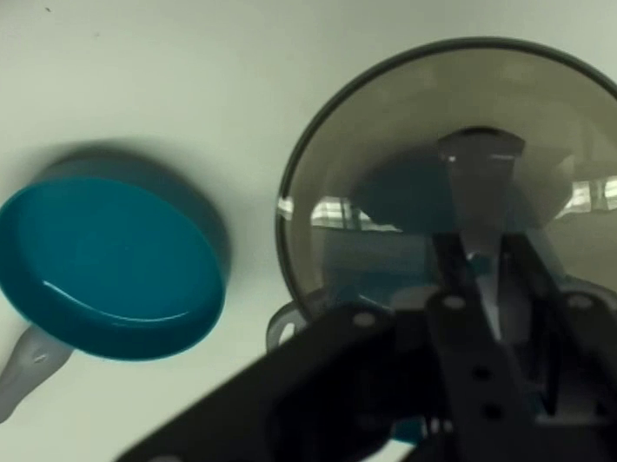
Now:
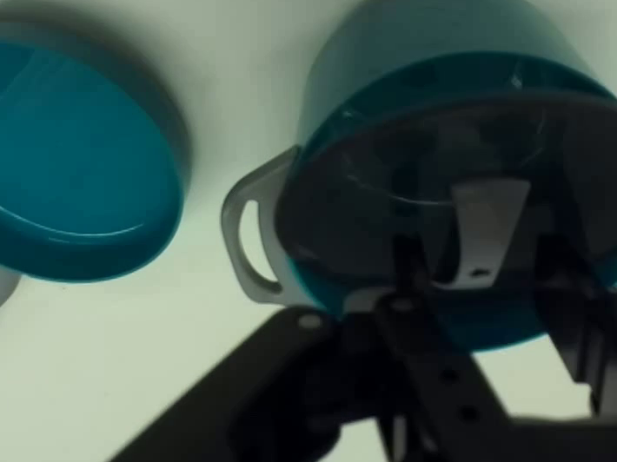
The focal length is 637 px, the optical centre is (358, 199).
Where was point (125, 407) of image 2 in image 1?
out of view
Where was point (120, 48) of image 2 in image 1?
[185, 182]
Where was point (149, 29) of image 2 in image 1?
[210, 169]
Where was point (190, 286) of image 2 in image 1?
[215, 365]
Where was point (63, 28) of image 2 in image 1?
[144, 166]
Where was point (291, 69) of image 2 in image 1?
hidden
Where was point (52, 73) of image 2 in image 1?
[130, 197]
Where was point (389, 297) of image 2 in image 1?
on the gripper
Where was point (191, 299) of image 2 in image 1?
[214, 376]
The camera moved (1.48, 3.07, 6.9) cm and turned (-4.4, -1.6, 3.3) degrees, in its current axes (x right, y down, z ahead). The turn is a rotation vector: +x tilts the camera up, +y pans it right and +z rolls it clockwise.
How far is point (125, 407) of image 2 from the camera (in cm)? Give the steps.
Same point in image 1: out of view, so can't triangulate
Depth: about 37.5 cm
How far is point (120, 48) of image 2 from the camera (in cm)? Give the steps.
Same point in image 1: (185, 182)
Lens distortion: small
Without the rotation = (185, 182) rotated by (4.4, 1.6, -3.3) degrees = (201, 143)
Parallax in y = 143 - 48 = 95 px
Pixels from centre = 143 - 199 = -56 px
Depth = (focal length * move down - pixels from centre * move ahead) / parallax = (637 * 3.07 - (-56) * 6.9) / 95 = (1955.59 - (-386.4)) / 95 = 2341.99 / 95 = 24.7 cm
